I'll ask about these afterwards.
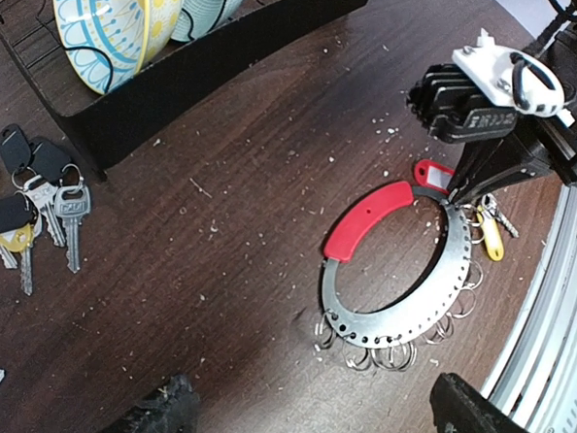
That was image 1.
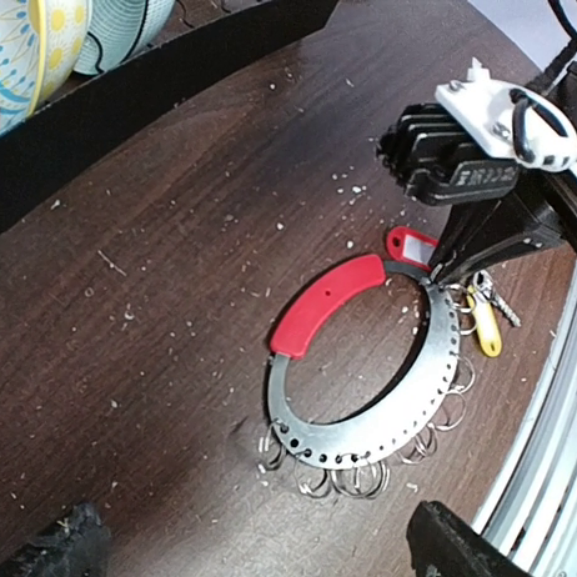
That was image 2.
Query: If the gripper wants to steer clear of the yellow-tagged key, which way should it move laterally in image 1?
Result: left
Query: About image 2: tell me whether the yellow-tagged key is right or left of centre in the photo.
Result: right
